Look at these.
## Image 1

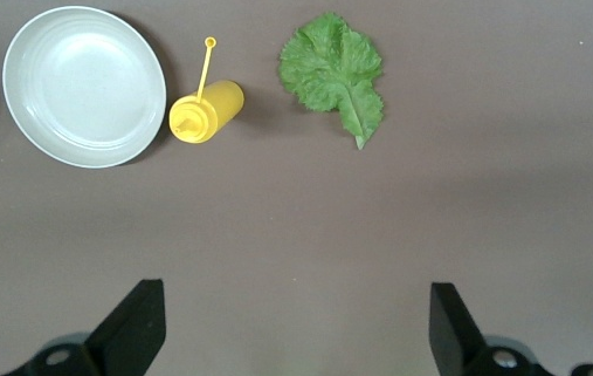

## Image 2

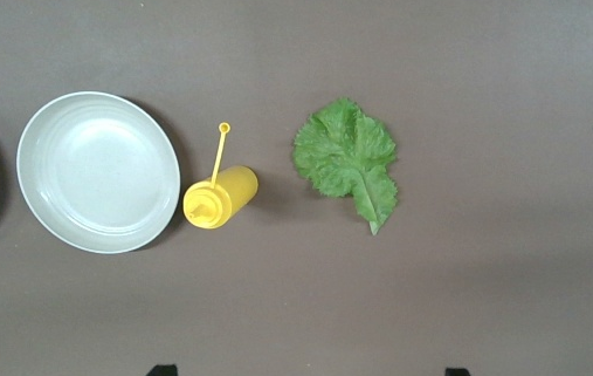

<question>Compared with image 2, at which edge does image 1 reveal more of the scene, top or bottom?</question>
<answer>bottom</answer>
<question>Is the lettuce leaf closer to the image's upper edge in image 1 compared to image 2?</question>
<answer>yes</answer>
